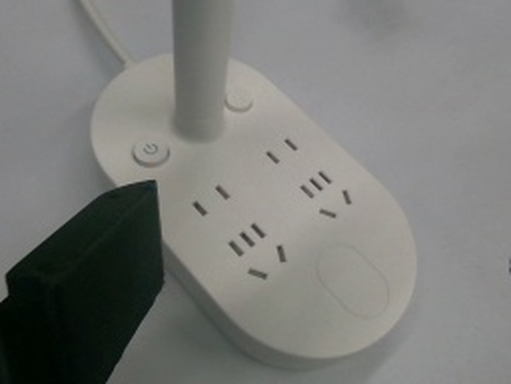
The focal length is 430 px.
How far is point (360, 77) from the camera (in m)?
0.30
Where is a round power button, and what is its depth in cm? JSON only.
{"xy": [150, 151], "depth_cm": 19.6}
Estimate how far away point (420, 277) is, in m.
0.23
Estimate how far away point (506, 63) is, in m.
0.34
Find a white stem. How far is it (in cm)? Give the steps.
Location: (204, 29)
Edges: (174, 38), (230, 38)
Size in pixels = 230 - 174 = 56 px
True size: about 2.1 cm
Depth = focal length * true size / size in pixels = 430 * 2.1 / 56 = 16.1 cm
